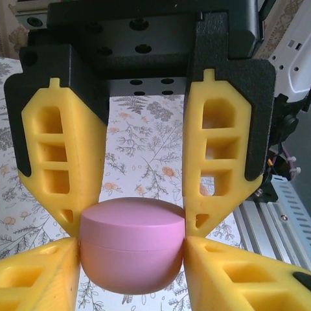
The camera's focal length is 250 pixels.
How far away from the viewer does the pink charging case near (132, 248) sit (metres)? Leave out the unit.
0.078
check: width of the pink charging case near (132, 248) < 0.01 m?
No
